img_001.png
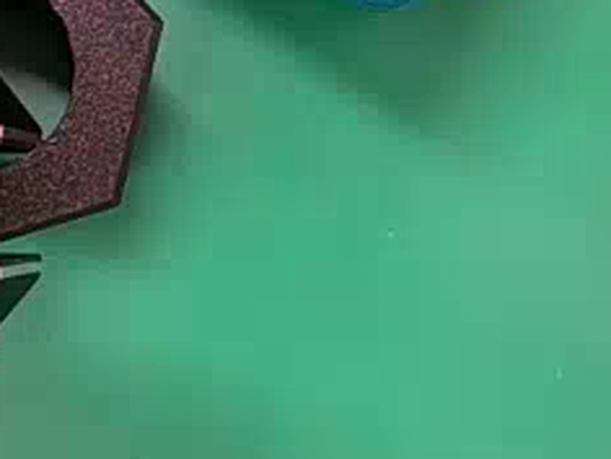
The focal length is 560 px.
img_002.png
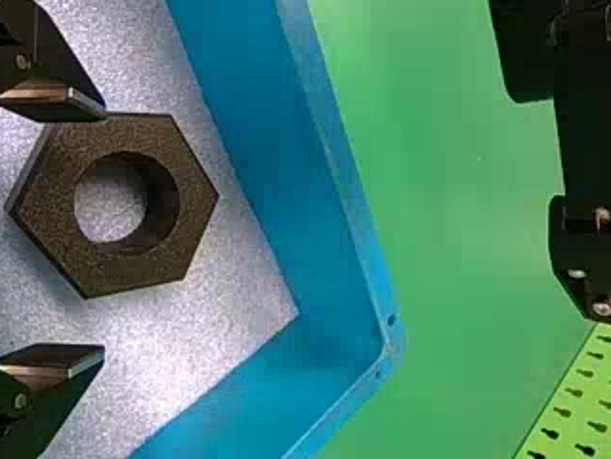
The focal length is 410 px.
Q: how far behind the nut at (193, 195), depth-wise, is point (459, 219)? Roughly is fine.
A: ~10in
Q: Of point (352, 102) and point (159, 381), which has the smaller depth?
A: point (159, 381)
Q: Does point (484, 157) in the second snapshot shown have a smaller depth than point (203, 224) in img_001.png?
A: no
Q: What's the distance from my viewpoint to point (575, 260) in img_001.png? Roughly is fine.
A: ~12in
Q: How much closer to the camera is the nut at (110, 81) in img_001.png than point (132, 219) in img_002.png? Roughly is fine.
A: 4in
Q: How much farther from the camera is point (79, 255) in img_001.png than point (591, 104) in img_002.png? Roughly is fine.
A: 4in
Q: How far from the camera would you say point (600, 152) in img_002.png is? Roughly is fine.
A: ~4in
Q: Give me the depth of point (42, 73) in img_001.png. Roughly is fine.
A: ~7in
